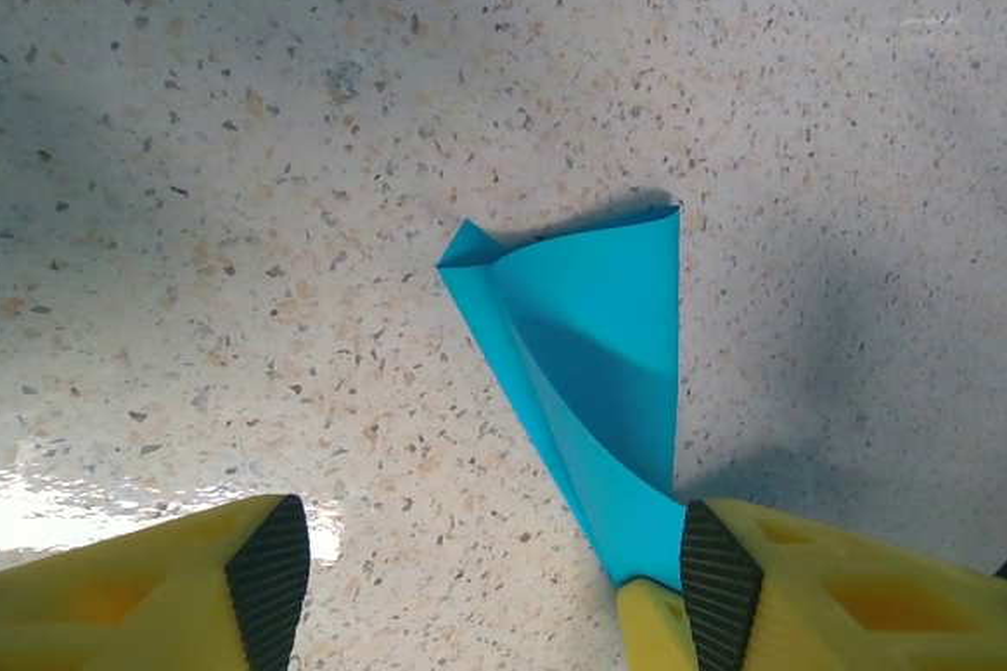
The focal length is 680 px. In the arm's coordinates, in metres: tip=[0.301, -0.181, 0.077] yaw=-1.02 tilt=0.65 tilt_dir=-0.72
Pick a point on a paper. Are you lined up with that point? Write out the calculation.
Paper: pixel (571, 313)
Where the gripper would land if it went straight down: (310, 367)
Gap right in the image ≈ 0.071 m
Gap up in the image ≈ -0.001 m
Image right, in the arm's axes = (cos(yaw), sin(yaw)) = (cos(-1.02), sin(-1.02)) = (0.523, -0.852)
Image up, in the arm's axes = (-sin(yaw), cos(yaw)) = (0.852, 0.523)
Move = gap right × image right + gap up × image up = 0.071 × (0.523, -0.852) + (-0.001) × (0.852, 0.523) = (0.036, -0.061) m
Goal = tip + move = (0.301, -0.181) + (0.036, -0.061) = (0.337, -0.242) m
Length of the move = √(0.036² + (-0.061)²) = 0.071 m
Lined up (within 0.02 m)? 0.071 ≥ 0.02, so no
